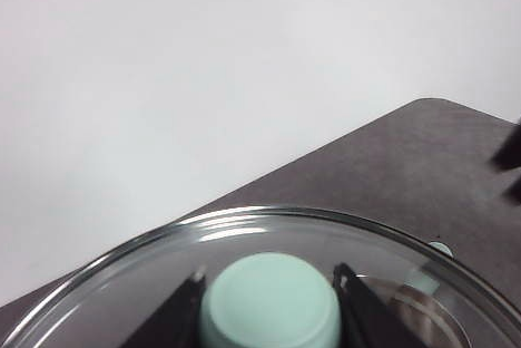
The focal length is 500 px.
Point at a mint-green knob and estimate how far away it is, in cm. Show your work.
Position in the image: (269, 318)
Edges: (200, 324), (340, 324)
Size in the image = 340 - 200 = 140 px
Actual size: about 2.7 cm
Depth = focal length * actual size / size in the image = 500 * 2.7 / 140 = 9.6 cm
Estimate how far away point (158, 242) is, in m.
0.169
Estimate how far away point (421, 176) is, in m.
0.838
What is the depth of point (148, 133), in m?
0.694
